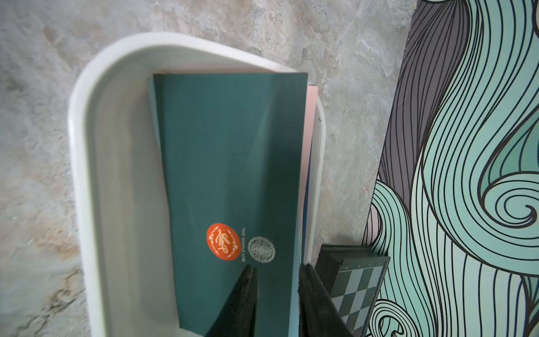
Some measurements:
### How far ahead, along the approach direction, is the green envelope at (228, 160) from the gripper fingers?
5.1 centimetres

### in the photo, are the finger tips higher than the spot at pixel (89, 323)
yes

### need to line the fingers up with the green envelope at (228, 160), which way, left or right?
left

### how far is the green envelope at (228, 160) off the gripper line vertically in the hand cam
up: 3.5 centimetres

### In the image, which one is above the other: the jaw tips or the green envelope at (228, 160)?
the green envelope at (228, 160)

